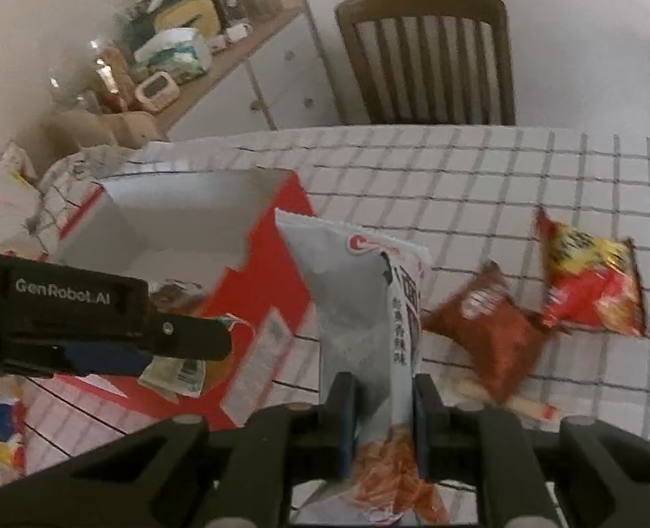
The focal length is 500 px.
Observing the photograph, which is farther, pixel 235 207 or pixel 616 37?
pixel 616 37

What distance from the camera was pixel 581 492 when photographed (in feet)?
0.224

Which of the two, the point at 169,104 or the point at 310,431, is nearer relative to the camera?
the point at 310,431

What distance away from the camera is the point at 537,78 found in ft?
3.475

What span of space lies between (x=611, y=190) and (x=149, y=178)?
458 millimetres

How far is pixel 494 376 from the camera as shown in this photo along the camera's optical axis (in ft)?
1.017

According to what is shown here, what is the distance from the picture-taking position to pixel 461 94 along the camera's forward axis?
1.103m

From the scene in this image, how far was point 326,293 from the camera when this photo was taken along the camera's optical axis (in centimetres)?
14.0

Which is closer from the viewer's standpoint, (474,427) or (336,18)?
(474,427)

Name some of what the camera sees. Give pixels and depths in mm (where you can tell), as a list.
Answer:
- wooden chair [429,59]: 1107 mm
- thin snack stick [504,398]
- silver packet [367,292]: 134 mm
- cluttered sideboard [230,59]: 975 mm
- brown-red packet [487,330]: 313 mm

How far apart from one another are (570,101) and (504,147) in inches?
27.85

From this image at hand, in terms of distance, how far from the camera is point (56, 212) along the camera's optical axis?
72.5 centimetres

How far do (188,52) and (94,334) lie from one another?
86.7cm

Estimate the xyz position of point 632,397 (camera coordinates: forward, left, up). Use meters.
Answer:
(0.285, -0.201, -0.089)

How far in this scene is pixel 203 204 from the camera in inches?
19.44

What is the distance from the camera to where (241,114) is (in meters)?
0.991

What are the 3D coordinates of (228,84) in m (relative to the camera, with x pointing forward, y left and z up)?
(0.951, 0.195, 0.351)

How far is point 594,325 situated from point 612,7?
88.7 cm
